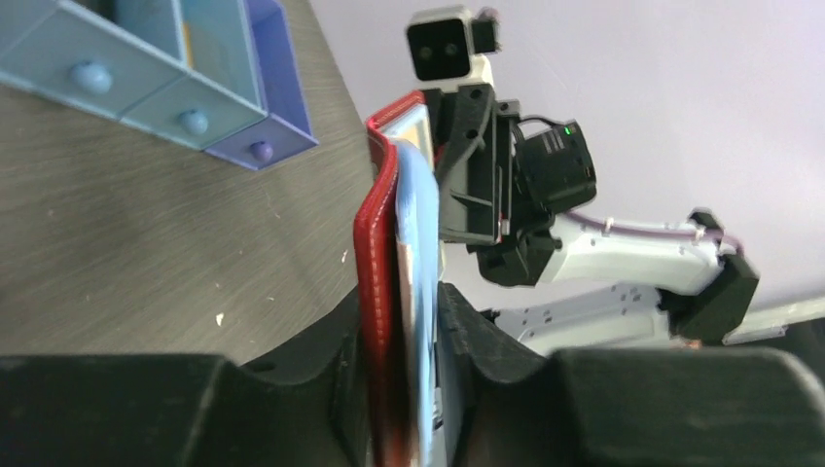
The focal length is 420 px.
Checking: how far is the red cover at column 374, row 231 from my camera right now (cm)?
8.9 cm

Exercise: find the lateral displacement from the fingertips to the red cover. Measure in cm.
0.5 cm left

